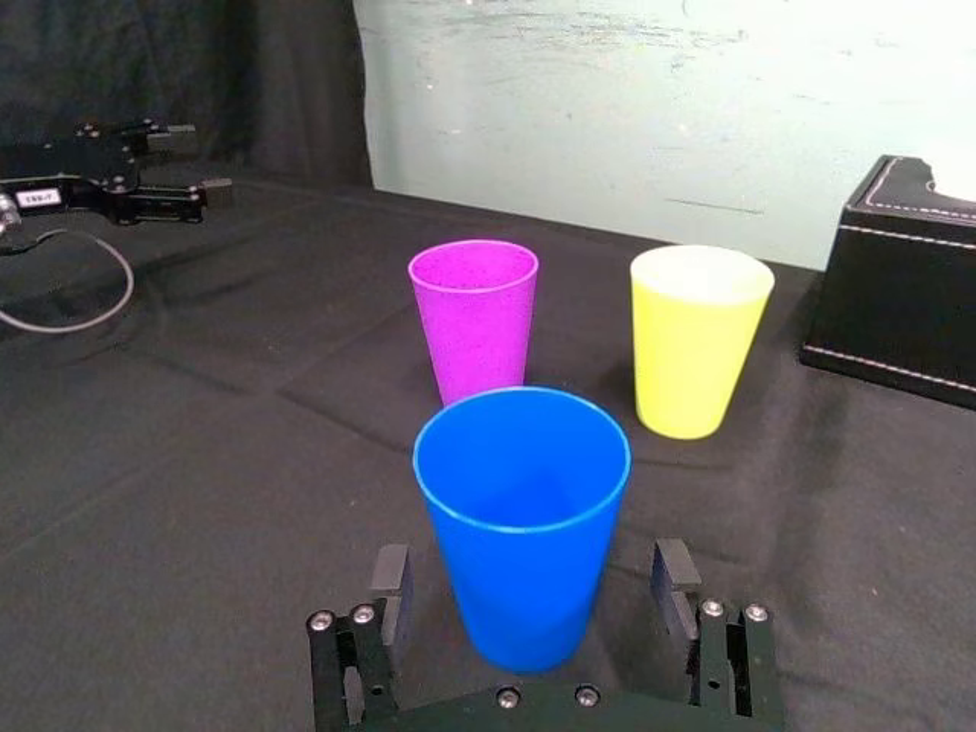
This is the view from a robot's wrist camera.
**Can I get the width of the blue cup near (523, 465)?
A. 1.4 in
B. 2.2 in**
B

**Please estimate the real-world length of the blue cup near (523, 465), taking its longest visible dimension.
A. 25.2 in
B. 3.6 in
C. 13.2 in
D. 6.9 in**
B

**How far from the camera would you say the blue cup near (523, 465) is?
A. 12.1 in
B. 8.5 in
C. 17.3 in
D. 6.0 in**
B

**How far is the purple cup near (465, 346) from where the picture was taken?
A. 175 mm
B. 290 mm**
B

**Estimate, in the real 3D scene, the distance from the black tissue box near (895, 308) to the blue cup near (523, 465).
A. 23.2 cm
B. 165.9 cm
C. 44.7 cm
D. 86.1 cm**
A

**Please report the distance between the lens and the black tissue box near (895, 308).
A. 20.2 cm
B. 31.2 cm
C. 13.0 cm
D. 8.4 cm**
B

